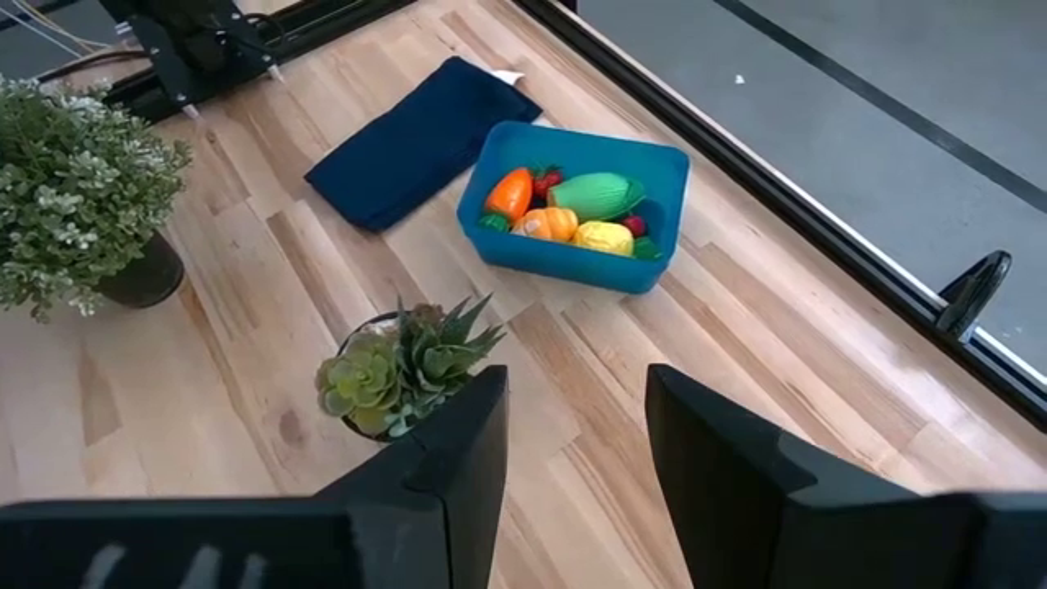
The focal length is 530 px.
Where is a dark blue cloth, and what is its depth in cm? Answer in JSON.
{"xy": [383, 172], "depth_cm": 55.4}
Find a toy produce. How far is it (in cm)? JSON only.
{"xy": [601, 195], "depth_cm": 48.6}
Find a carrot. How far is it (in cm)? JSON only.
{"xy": [507, 203], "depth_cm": 49.5}
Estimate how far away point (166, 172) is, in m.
0.415
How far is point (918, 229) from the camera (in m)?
1.528
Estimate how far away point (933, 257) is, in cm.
148.0
